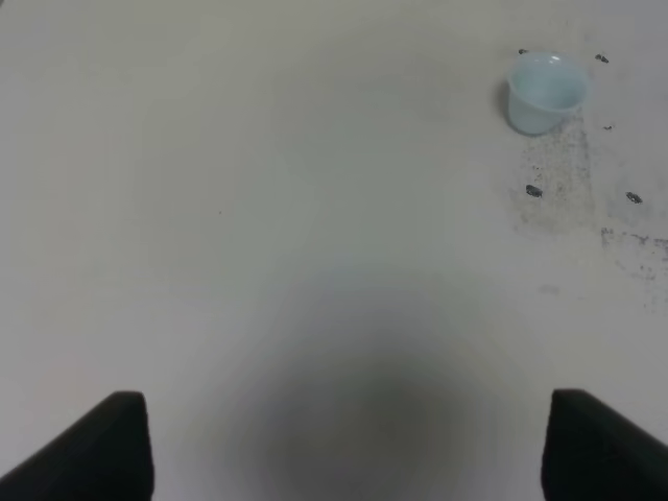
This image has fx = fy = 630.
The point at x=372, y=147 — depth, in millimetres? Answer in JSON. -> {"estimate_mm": 463}
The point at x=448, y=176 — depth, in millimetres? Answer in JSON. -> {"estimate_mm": 454}
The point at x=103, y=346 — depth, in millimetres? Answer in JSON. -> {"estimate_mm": 362}
